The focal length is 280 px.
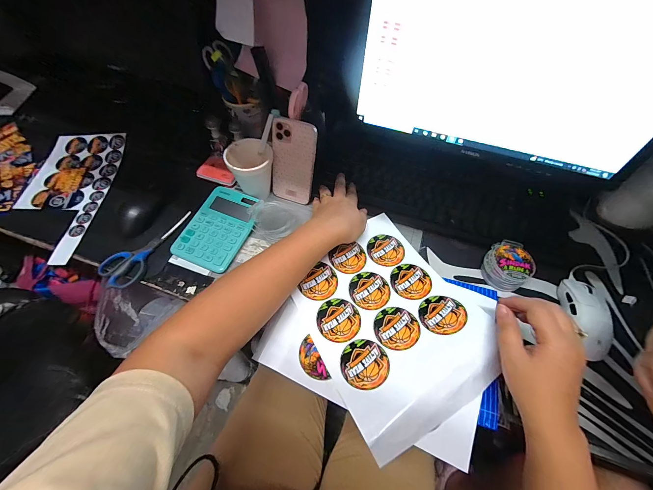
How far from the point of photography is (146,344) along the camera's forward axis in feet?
0.859

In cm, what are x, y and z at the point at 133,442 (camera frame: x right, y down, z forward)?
(-13.3, 13.5, 19.3)

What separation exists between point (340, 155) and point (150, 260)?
37.1 centimetres

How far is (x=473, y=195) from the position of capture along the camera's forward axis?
20.14 inches

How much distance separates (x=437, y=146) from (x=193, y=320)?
0.464 metres

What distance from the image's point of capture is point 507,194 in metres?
0.510

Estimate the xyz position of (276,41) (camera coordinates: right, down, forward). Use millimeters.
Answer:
(-75, -307, 424)

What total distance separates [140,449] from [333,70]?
20.22 inches

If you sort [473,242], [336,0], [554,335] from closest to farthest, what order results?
[554,335]
[336,0]
[473,242]

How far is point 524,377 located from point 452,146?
36.6 centimetres

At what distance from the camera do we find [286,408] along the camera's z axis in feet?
1.653

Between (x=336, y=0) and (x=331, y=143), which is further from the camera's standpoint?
(x=331, y=143)

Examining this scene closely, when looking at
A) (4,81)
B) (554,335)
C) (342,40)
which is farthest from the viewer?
(4,81)

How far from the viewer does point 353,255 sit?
0.439 metres

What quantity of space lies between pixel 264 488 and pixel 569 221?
2.231 feet

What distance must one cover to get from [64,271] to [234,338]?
3.073 ft

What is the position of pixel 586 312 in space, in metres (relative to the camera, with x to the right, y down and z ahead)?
(0.367, 0.095, 0.397)

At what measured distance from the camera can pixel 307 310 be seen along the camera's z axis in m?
0.381

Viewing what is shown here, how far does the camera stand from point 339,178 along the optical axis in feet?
1.608

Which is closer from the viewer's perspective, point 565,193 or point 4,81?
point 565,193

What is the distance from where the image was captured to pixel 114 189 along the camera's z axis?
517 mm

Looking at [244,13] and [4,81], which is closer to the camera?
[244,13]

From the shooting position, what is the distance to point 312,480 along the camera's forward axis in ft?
1.535
